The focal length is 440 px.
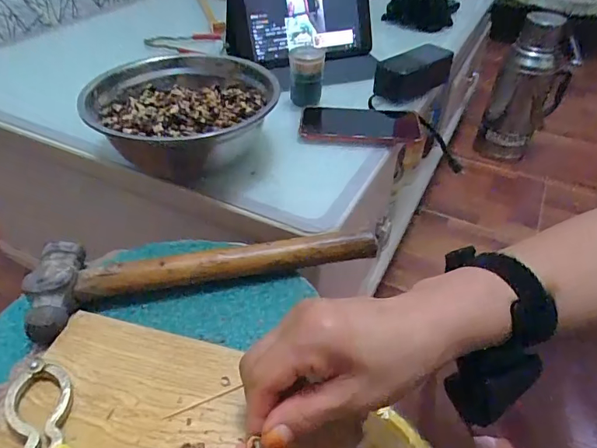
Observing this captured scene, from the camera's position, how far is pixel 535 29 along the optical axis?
117.3 cm

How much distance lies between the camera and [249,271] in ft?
1.289

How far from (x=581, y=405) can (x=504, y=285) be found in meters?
0.141

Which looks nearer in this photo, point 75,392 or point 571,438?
point 75,392

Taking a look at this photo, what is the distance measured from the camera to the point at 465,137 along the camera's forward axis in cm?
134.5

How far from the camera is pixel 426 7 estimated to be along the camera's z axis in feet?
2.879

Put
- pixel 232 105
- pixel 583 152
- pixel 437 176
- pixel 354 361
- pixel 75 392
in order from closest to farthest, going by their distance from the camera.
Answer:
pixel 354 361
pixel 75 392
pixel 232 105
pixel 437 176
pixel 583 152

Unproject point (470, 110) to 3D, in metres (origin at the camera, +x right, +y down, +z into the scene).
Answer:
(0.572, -0.378, 1.450)

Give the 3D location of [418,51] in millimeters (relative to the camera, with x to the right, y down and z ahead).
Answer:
(177, -254, 643)

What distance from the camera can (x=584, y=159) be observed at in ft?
4.417

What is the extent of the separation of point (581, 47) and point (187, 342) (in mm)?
2013

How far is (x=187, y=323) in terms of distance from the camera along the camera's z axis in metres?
0.367

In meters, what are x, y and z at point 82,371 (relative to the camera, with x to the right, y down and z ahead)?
(-0.155, 0.106, 0.315)

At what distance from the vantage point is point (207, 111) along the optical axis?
48.6 cm

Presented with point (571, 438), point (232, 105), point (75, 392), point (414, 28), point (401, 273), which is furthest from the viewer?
point (401, 273)

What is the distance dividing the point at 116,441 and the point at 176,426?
0.038m

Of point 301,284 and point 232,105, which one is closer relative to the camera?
point 301,284

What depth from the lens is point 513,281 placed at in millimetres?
270

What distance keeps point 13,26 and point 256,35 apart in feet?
3.691

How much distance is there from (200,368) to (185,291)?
0.282 feet

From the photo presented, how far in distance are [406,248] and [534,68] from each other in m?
0.599

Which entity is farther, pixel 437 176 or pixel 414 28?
pixel 437 176

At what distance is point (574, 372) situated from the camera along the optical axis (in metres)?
0.320
